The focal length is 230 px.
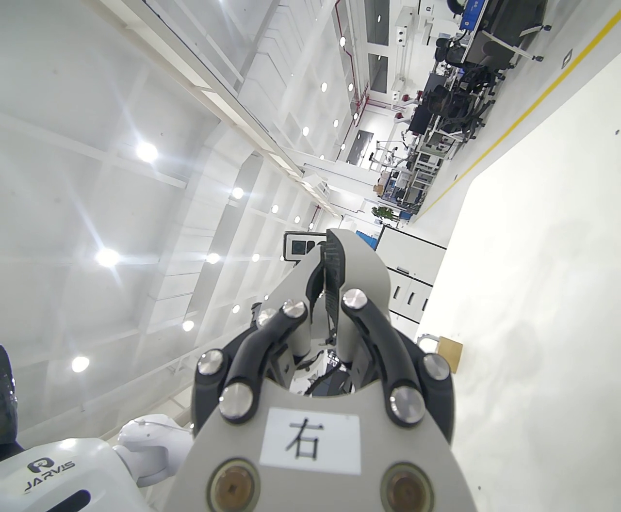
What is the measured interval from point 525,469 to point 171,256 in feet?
14.63

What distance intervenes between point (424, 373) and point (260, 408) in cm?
5.4

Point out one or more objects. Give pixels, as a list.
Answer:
- lock [449, 353]

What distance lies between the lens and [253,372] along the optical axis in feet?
0.24

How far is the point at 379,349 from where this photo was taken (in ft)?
0.26

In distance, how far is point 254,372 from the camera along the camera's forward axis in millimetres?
73

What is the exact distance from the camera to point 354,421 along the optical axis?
6.4 cm

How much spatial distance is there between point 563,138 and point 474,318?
0.952 ft

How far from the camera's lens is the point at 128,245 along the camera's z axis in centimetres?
327.6

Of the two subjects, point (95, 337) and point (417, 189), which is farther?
point (417, 189)

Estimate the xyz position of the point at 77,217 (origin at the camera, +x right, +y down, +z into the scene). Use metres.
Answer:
(-2.842, -0.300, 2.495)

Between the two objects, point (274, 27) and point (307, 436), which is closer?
point (307, 436)

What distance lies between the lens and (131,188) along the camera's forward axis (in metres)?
3.06

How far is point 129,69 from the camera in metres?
2.49

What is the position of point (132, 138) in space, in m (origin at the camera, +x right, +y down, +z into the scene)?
(-2.353, -1.342, 2.770)

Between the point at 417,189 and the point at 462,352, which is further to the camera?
the point at 417,189

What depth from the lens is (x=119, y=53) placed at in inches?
90.83

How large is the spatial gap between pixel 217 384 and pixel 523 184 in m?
0.49
